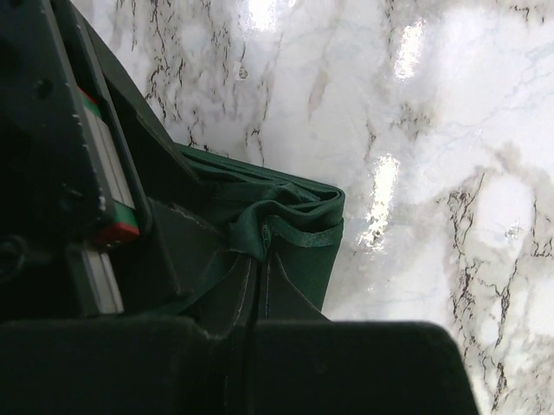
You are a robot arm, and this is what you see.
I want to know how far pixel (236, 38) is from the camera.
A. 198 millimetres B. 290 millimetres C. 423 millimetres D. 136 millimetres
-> D
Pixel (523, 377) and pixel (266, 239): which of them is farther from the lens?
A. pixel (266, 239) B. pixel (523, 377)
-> B
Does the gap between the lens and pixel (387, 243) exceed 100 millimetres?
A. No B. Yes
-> B
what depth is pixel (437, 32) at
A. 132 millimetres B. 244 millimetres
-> A
